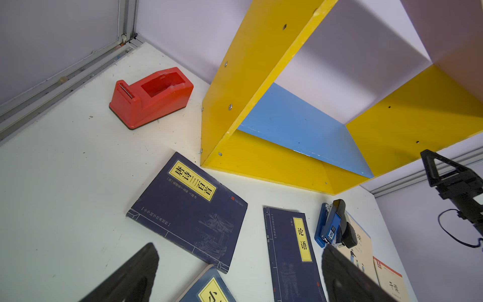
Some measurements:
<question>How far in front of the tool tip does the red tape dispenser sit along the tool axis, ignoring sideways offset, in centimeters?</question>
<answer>26.2</answer>
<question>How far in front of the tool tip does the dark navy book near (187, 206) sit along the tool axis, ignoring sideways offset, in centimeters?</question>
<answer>17.6</answer>
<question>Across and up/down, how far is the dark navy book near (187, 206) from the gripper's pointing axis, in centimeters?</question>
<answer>left 9.6; down 13.4</answer>
